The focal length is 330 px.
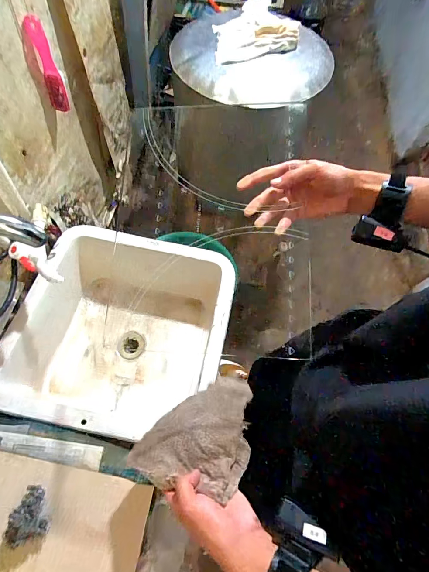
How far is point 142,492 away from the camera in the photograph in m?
0.54

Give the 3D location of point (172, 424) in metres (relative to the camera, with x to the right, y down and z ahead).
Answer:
(-0.060, 0.194, 0.465)

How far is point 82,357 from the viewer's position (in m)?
0.84

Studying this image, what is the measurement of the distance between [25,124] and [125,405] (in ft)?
2.17

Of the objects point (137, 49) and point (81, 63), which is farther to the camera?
point (137, 49)

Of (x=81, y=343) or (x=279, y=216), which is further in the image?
(x=81, y=343)

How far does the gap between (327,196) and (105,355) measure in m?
0.66

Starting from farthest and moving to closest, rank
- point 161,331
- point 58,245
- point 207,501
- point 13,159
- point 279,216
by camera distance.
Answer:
1. point 161,331
2. point 58,245
3. point 13,159
4. point 279,216
5. point 207,501

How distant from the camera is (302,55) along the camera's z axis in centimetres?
85.4

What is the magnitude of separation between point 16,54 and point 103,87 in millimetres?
351

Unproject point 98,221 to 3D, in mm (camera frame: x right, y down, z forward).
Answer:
(-420, -235, 1177)

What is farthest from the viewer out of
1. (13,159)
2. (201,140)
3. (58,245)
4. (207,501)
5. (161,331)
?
(201,140)

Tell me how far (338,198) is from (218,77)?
1.827ft

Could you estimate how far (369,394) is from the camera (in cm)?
43.6

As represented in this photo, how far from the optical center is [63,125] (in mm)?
794

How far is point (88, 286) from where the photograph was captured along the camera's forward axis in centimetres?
92.0

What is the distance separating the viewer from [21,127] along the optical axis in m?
0.65

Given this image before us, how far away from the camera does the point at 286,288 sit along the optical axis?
1.48 metres

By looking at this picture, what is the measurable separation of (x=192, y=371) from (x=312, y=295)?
2.636ft

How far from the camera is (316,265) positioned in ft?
4.77

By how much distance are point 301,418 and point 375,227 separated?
10.95 inches

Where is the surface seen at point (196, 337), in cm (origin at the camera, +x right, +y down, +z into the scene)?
(-5.0, 14.3, 91.0)
